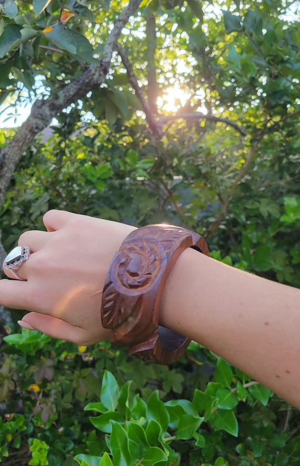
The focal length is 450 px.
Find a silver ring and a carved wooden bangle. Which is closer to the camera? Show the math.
Silver ring: pixel (16, 259), depth: about 29.5 cm
Carved wooden bangle: pixel (145, 291), depth: about 24.8 cm
Comparison: 24.8 < 29.5
Closer: carved wooden bangle
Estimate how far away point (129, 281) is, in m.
0.251
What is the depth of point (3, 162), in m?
0.410
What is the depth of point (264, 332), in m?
0.225
